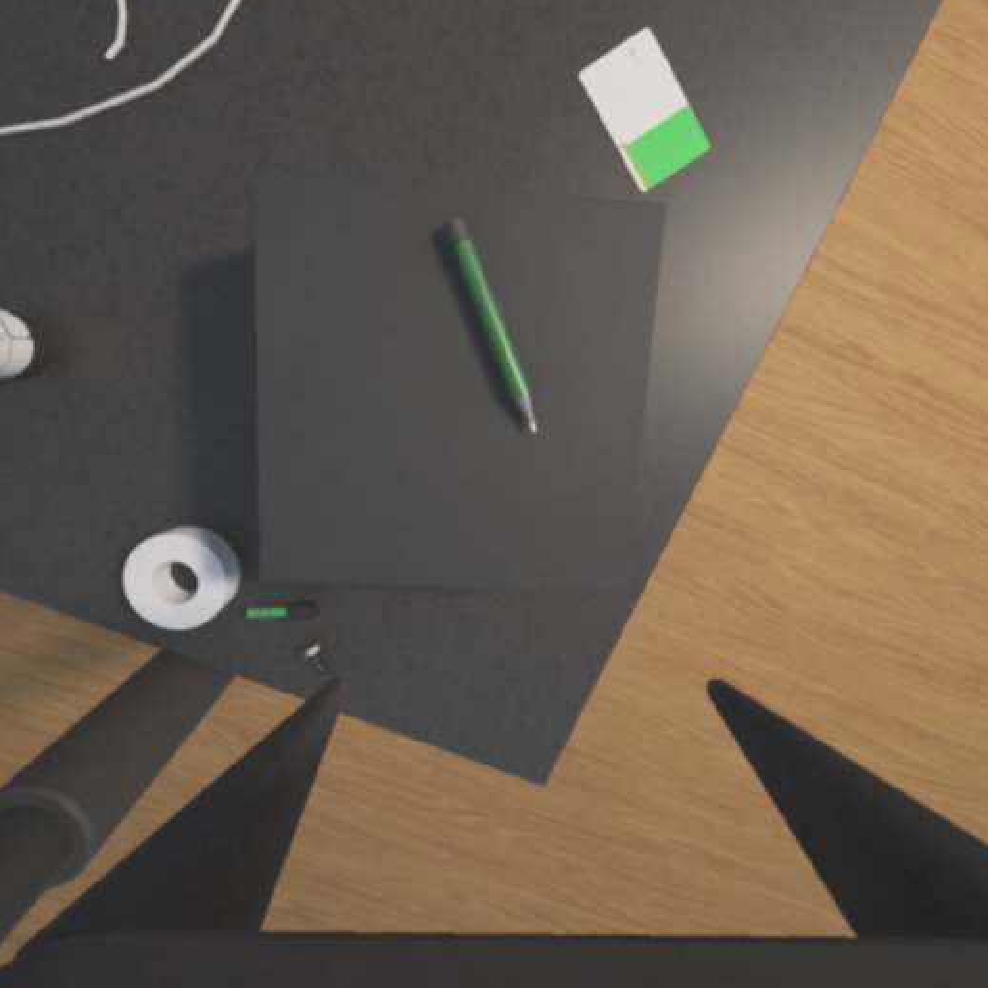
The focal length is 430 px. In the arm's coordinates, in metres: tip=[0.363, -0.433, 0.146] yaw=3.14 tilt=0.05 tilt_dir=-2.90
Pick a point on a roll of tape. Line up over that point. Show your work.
Roll of tape: pixel (164, 591)
Going straight down, the gripper lands at: (484, 514)
Gap right in the image ≈ -0.226 m
Gap up in the image ≈ -0.072 m
Image right, in the arm's axes = (cos(yaw), sin(yaw)) = (cos(3.14), sin(3.14)) = (-1.000, 0.002)
Image up, in the arm's axes = (-sin(yaw), cos(yaw)) = (-0.002, -1.000)
Move = gap right × image right + gap up × image up = -0.226 × (-1.000, 0.002) + (-0.072) × (-0.002, -1.000) = (0.226, 0.072) m
Goal = tip + move = (0.363, -0.433) + (0.226, 0.072) = (0.589, -0.361) m
Length of the move = √(0.226² + 0.072²) = 0.237 m
Lined up to begin with (within 0.02 m)? 0.237 ≥ 0.02, so no
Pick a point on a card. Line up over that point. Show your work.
Card: pixel (643, 110)
Going straight down, the gripper lands at: (484, 514)
Gap right in the image ≈ 0.113 m
Gap up in the image ≈ 0.252 m
Image right, in the arm's axes = (cos(yaw), sin(yaw)) = (cos(3.14), sin(3.14)) = (-1.000, 0.002)
Image up, in the arm's axes = (-sin(yaw), cos(yaw)) = (-0.002, -1.000)
Move = gap right × image right + gap up × image up = 0.113 × (-1.000, 0.002) + 0.252 × (-0.002, -1.000) = (-0.114, -0.252) m
Goal = tip + move = (0.363, -0.433) + (-0.114, -0.252) = (0.249, -0.685) m
Length of the move = √((-0.114)² + (-0.252)²) = 0.277 m
Lined up to begin with (within 0.02 m)? 0.277 ≥ 0.02, so no
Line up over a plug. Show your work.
Plug: pixel (288, 611)
Going straight down, the gripper lands at: (484, 514)
Gap right in the image ≈ -0.140 m
Gap up in the image ≈ -0.089 m
Image right, in the arm's axes = (cos(yaw), sin(yaw)) = (cos(3.14), sin(3.14)) = (-1.000, 0.002)
Image up, in the arm's axes = (-sin(yaw), cos(yaw)) = (-0.002, -1.000)
Move = gap right × image right + gap up × image up = -0.140 × (-1.000, 0.002) + (-0.089) × (-0.002, -1.000) = (0.140, 0.089) m
Goal = tip + move = (0.363, -0.433) + (0.140, 0.089) = (0.503, -0.344) m
Length of the move = √(0.140² + 0.089²) = 0.166 m
Lined up to begin with (within 0.02 m)? 0.166 ≥ 0.02, so no
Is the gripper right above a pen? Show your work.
Pen: pixel (490, 317)
Going straight down, the gripper lands at: (484, 514)
Gap right in the image ≈ 0.002 m
Gap up in the image ≈ 0.103 m
Image right, in the arm's axes = (cos(yaw), sin(yaw)) = (cos(3.14), sin(3.14)) = (-1.000, 0.002)
Image up, in the arm's axes = (-sin(yaw), cos(yaw)) = (-0.002, -1.000)
Move = gap right × image right + gap up × image up = 0.002 × (-1.000, 0.002) + 0.103 × (-0.002, -1.000) = (-0.002, -0.103) m
Goal = tip + move = (0.363, -0.433) + (-0.002, -0.103) = (0.361, -0.536) m
Length of the move = √((-0.002)² + (-0.103)²) = 0.103 m
Lined up (within 0.02 m)? 0.103 ≥ 0.02, so no
